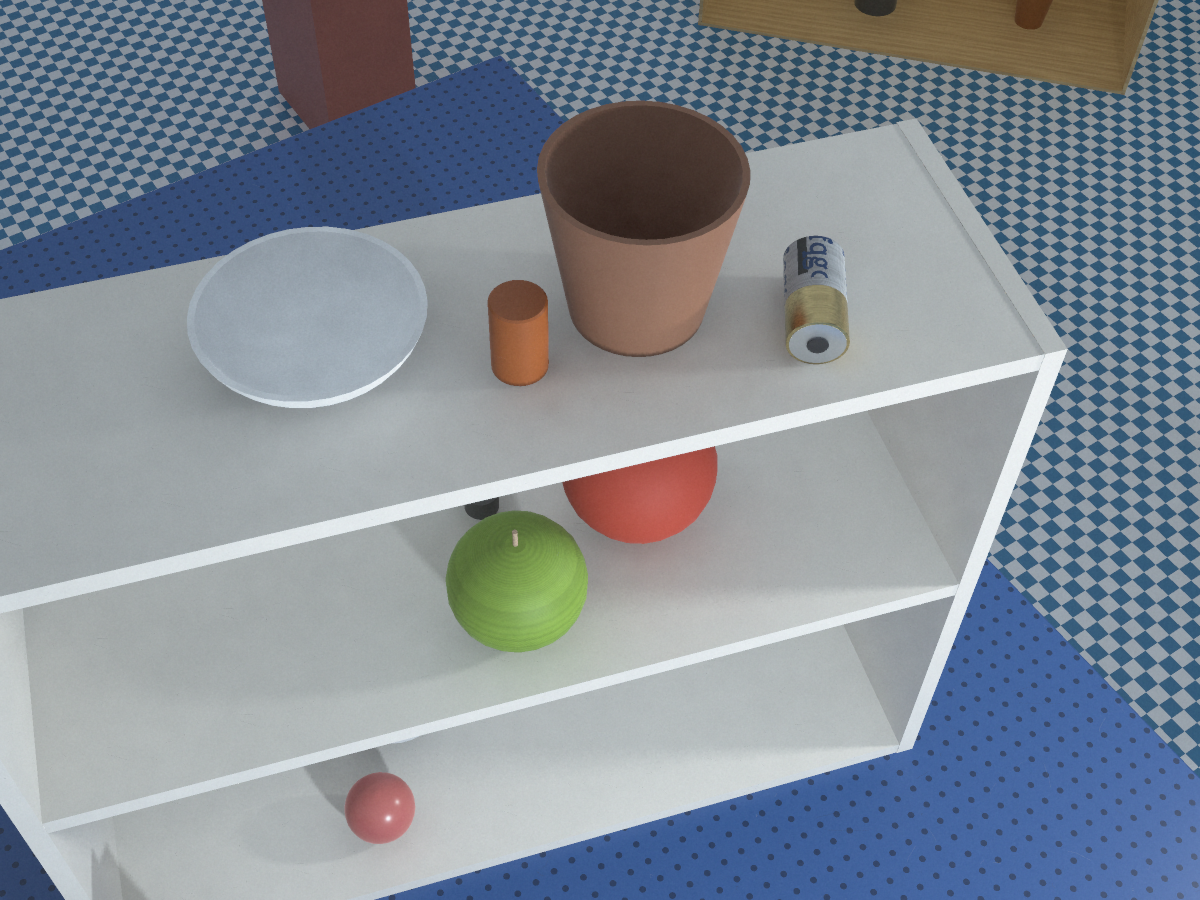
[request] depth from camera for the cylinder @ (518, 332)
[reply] 23.5 in
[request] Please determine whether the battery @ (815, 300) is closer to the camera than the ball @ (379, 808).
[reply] yes
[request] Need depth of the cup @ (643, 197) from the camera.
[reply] 25.4 in
